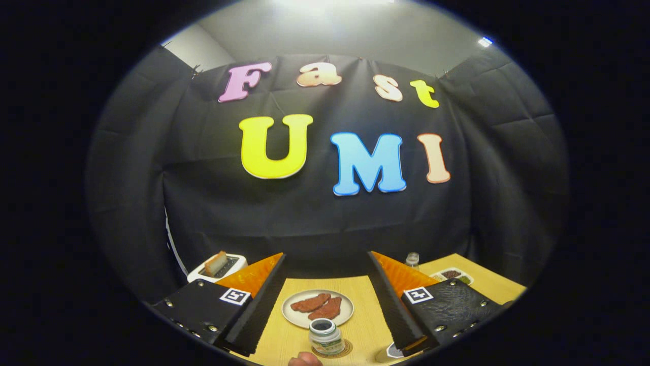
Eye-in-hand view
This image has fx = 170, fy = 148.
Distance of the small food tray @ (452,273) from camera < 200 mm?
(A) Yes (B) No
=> B
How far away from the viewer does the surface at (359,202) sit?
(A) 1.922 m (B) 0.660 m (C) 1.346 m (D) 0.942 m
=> B
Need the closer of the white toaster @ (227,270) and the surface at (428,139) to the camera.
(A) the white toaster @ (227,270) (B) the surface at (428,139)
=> A
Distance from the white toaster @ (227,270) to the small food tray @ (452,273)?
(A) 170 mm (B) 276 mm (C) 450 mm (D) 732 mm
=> D
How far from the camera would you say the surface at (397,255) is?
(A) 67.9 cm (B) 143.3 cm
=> A
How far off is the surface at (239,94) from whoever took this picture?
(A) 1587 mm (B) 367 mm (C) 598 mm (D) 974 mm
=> C
